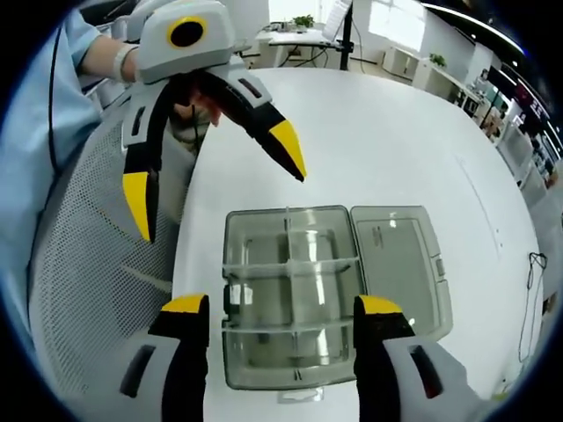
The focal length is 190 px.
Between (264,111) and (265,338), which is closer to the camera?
(264,111)

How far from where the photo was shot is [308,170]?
0.254m

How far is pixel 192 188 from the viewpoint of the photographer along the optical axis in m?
0.246

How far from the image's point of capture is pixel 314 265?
14.4 cm

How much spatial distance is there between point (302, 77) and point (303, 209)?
0.499 m

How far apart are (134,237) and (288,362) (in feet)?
0.755

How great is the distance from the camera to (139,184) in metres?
0.092

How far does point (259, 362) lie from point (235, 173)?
9.40 inches

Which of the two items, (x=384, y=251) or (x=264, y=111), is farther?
(x=384, y=251)

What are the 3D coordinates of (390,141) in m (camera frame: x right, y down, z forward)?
(0.206, -0.141, 0.294)

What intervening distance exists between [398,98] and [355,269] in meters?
0.584

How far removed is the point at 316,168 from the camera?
0.257m

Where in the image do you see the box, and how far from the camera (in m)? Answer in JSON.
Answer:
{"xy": [246, 360], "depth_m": 0.140}

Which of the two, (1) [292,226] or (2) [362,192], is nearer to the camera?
(1) [292,226]

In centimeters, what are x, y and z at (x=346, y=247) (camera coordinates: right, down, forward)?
(6.3, 3.2, 17.5)

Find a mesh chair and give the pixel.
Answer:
(98,290)

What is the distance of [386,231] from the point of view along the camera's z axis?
0.177 metres

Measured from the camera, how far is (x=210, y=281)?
0.183 metres

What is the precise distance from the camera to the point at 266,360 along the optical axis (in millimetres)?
141
